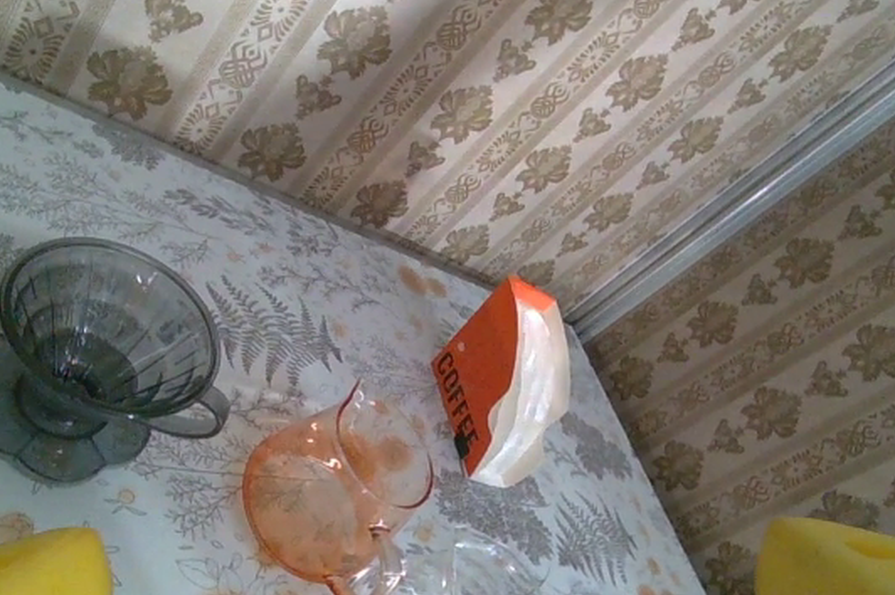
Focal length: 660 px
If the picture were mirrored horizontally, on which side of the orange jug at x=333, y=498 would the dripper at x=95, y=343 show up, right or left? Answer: right
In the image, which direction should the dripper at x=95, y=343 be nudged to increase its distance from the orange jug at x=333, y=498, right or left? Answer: left
